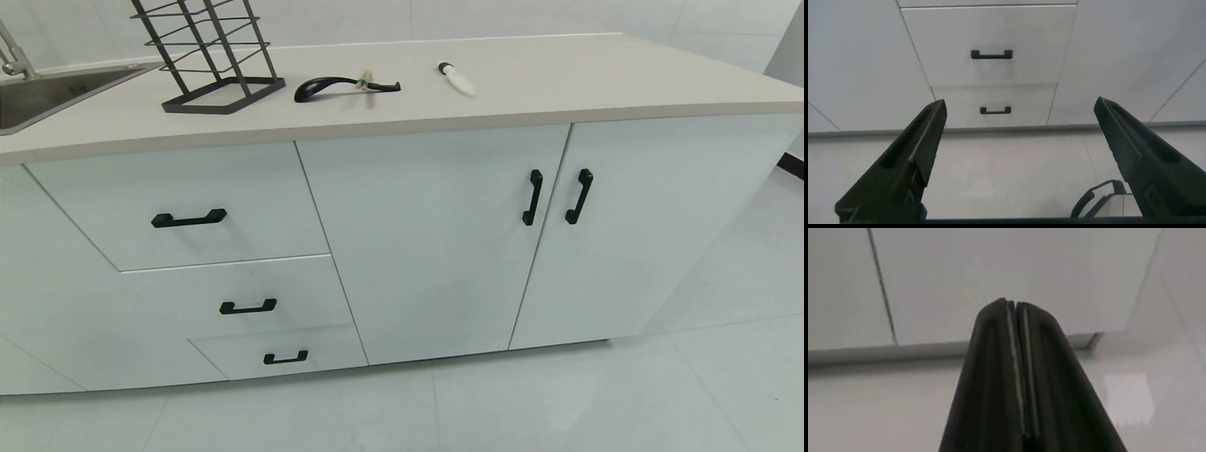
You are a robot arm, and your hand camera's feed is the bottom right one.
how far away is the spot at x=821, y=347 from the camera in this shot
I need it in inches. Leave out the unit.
29.9
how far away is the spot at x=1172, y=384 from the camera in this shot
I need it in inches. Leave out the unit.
35.2
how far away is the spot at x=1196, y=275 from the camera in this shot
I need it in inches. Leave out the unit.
42.7
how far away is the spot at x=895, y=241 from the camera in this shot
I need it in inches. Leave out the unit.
24.2
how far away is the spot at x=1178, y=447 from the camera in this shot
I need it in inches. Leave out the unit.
32.1
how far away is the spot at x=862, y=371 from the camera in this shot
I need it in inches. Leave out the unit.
33.8
